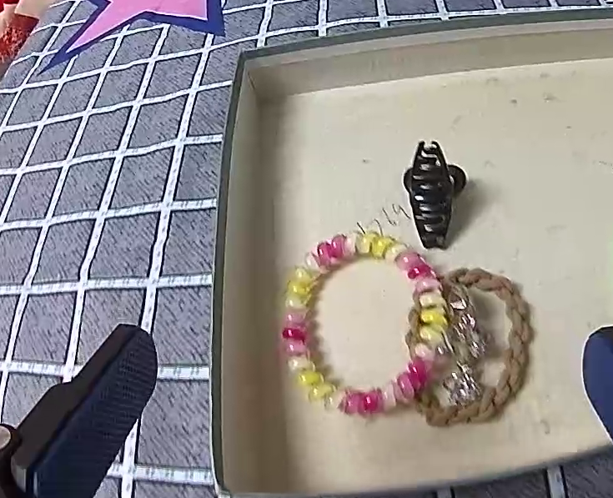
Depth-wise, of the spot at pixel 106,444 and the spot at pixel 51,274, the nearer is the spot at pixel 106,444.
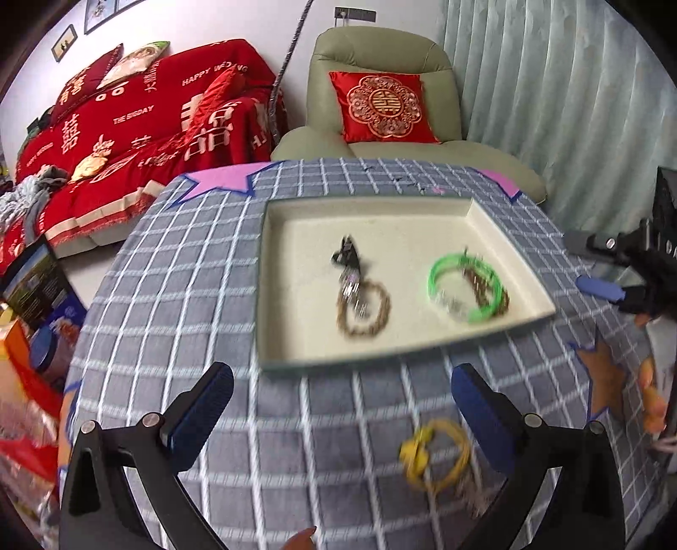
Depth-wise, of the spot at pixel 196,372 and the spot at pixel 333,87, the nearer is the spot at pixel 196,372.
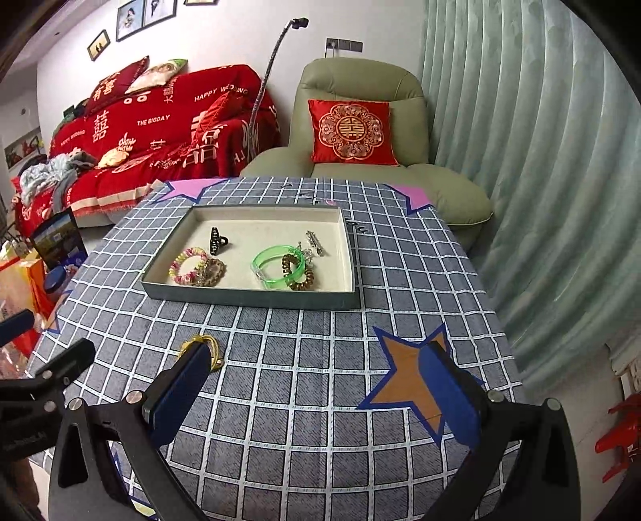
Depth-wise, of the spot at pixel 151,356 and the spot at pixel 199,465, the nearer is the spot at pixel 199,465.
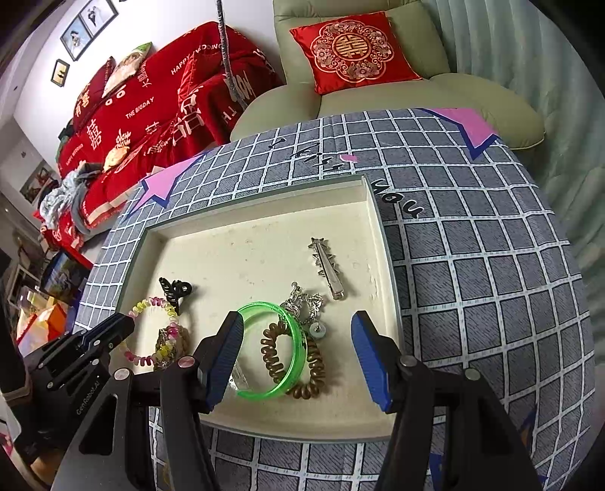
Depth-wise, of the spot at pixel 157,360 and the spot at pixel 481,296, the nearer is the spot at pixel 481,296.
